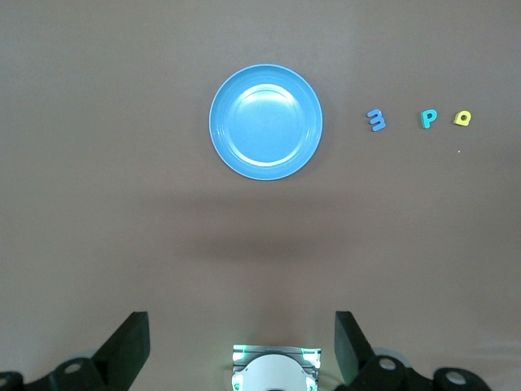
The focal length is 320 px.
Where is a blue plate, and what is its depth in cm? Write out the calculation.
Location: (265, 122)
Edges: (265, 64), (265, 180)
Size in the image = 180 - 64 = 116 px
Physical size ≈ 19.8 cm
Depth = focal length * physical size / size in the image = 320 * 19.8 / 116 = 54.6 cm
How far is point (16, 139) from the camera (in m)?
0.575
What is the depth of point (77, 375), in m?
0.099
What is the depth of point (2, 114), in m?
0.564
